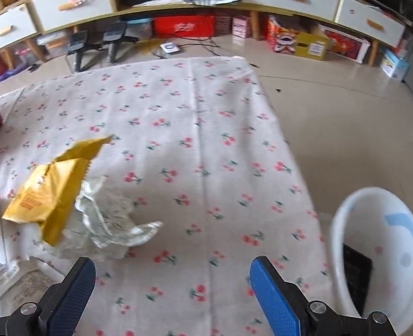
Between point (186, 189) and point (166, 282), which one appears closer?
point (166, 282)

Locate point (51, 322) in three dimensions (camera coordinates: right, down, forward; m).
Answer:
(-0.049, 0.049, 0.052)

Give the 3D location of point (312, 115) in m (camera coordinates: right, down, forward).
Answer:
(0.375, -0.192, 0.772)

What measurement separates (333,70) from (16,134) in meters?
1.248

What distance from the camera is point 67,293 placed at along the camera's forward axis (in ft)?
0.224

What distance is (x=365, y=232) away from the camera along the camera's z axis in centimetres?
30.9

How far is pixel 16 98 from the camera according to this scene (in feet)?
0.997

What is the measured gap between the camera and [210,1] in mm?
821

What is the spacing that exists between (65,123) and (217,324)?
11.56 inches

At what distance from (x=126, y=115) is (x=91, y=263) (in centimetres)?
21.5

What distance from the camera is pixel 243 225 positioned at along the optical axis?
207 mm

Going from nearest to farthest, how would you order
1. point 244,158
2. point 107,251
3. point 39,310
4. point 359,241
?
1. point 39,310
2. point 107,251
3. point 244,158
4. point 359,241

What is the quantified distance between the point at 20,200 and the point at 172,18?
1071 mm

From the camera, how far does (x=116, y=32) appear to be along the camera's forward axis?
87.9 centimetres

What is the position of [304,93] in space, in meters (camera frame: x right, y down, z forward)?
(0.385, -0.292, 0.840)

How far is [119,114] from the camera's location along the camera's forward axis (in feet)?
0.912

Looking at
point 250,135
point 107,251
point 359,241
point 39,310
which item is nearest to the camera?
point 39,310

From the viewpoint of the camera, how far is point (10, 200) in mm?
208

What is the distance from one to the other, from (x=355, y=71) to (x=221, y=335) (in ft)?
4.479

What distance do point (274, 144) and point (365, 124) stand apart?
2.573ft

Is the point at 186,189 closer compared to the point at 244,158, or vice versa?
the point at 186,189

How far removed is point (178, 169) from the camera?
0.237m
